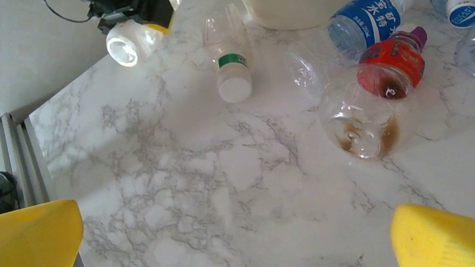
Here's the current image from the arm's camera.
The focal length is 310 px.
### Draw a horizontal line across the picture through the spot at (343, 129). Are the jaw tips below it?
Yes

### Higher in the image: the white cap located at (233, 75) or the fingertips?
The white cap located at (233, 75)

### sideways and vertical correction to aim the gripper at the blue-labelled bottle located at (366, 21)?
Right by 12.8 centimetres, up by 1.1 centimetres

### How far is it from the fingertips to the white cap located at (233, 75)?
26.7 centimetres

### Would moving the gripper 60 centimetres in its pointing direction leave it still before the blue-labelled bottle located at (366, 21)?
No

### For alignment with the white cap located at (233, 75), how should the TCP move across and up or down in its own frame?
Left by 0.5 centimetres, down by 5.3 centimetres

